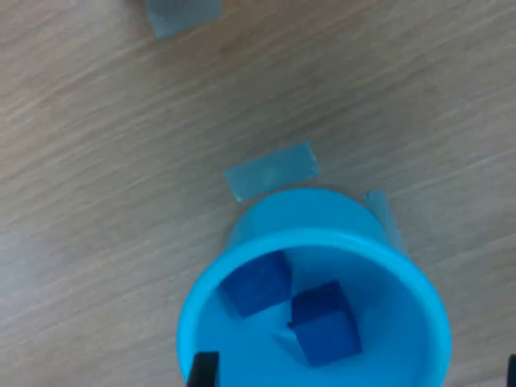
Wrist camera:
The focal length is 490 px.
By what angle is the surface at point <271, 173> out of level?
Approximately 0 deg.
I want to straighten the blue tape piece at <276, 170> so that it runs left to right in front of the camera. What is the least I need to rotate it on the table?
Approximately 20 deg.
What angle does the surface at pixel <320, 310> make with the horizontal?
Approximately 90 deg.
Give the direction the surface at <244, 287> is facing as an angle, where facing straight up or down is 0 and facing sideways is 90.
Approximately 12 deg.
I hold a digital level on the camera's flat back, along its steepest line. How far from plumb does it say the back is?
Approximately 70 deg.
